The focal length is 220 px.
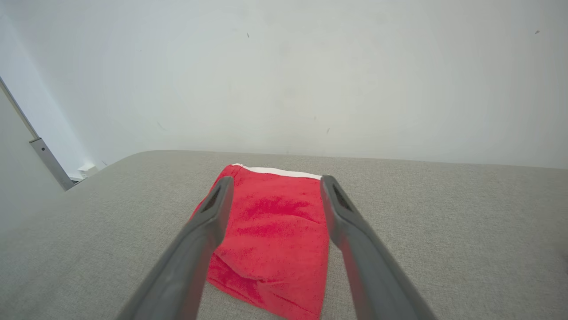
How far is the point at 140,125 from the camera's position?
2.612 ft

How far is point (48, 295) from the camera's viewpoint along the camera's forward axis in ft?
0.81

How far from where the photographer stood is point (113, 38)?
64.8cm

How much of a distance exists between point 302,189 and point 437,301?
0.555ft

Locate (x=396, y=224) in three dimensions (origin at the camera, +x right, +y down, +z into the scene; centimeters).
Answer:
(13.4, 5.7, 26.2)

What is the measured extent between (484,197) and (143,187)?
0.55 meters

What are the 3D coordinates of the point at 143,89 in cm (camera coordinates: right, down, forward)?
(-46.8, -28.9, 70.9)

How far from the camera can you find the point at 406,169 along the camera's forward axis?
1.219 ft

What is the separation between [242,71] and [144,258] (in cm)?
49.4

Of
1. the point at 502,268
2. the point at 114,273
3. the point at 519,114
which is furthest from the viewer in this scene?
the point at 519,114

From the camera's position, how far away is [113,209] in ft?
1.20

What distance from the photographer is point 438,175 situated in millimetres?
344

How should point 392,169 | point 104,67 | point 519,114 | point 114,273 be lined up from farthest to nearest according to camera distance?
point 104,67
point 519,114
point 392,169
point 114,273

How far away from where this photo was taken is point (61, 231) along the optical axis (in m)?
0.34

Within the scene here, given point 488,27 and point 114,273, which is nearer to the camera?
point 114,273

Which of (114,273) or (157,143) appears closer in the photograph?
(114,273)

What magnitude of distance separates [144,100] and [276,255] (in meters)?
0.78

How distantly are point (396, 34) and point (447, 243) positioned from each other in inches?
16.40

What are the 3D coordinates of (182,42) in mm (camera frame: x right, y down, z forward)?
(-281, -367, 586)

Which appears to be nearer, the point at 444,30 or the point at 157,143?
the point at 444,30

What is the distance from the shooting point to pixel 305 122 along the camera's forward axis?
59.3 cm

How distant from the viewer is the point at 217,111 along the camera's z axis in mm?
662

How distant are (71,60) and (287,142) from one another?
845mm
